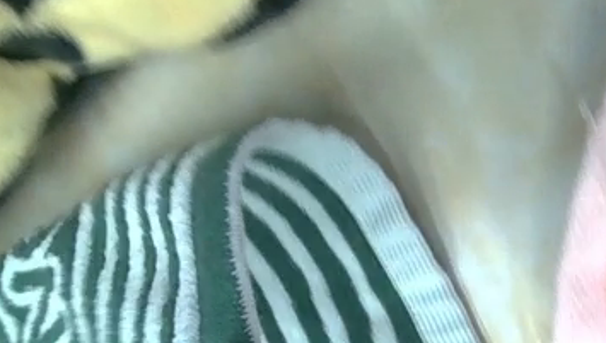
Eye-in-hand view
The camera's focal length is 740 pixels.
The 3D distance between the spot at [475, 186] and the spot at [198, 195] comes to 0.089 metres.
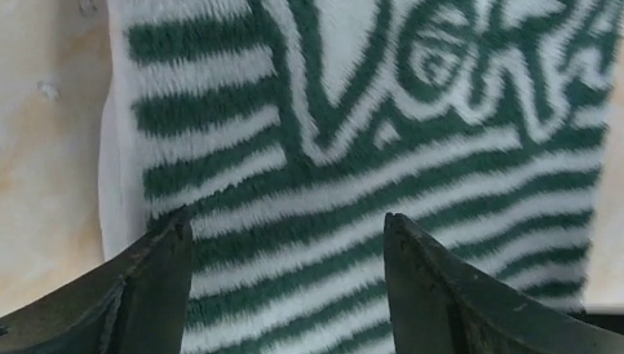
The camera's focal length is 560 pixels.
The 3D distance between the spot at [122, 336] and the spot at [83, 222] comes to 0.076 metres.
